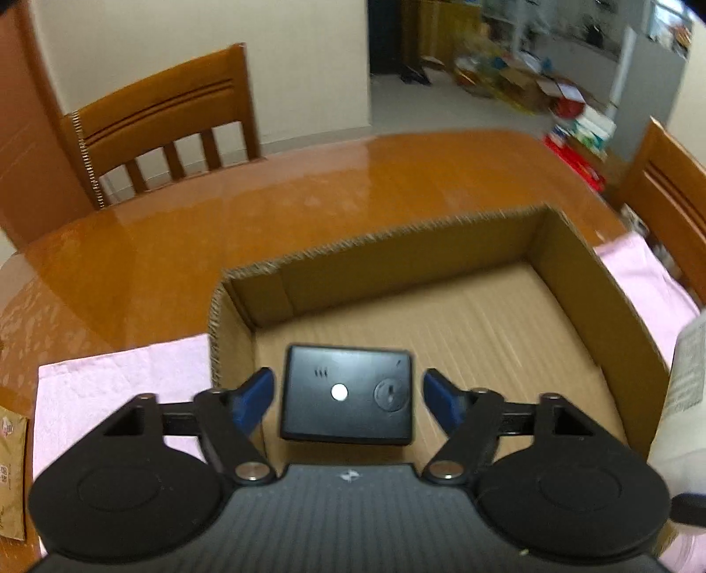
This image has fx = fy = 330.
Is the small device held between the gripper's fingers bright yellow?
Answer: No, it's black.
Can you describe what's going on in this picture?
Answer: A black two-fingered gripper is positioned around a small black rectangular device over an open cardboard box on a glossy wooden table, with pale pink cloths and wooden chairs around it.
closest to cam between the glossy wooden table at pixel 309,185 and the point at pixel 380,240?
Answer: The point at pixel 380,240.
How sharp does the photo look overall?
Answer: It is somewhat soft and grainy, with the background less clear than the table.
